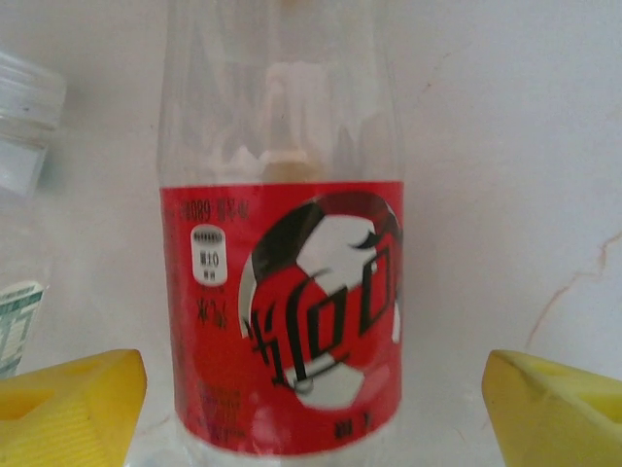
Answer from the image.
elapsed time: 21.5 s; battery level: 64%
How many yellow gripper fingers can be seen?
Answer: Two yellow fingers.
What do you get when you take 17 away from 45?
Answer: Taking 17 away from 45 leaves 28.
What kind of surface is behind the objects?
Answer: They are on a pale, whitish surface with faint brownish vein-like marks.
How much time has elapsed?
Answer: The elapsed time is 21.5 s.
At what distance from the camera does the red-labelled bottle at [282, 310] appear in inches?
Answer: About 3.4 in
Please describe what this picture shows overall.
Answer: An empty-looking clear plastic bottle with a red label lies in the middle, with a black and white football design and Chinese writing on the label. Part of another clear plastic item shows at the left edge, and yellow gripper fingers reach in at the lower corners.
